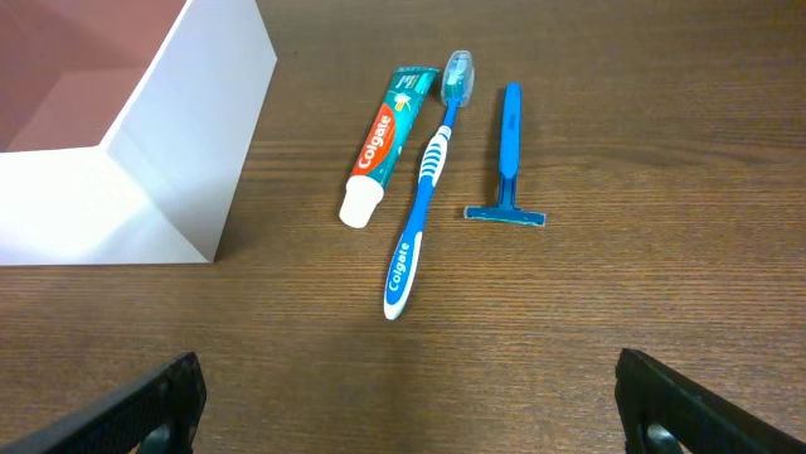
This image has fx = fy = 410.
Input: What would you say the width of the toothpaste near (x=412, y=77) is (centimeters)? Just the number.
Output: 2.2
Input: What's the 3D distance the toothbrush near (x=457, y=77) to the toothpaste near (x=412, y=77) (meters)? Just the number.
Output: 0.036
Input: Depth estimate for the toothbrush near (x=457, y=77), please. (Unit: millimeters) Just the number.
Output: 270
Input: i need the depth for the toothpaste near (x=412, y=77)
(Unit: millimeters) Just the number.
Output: 290
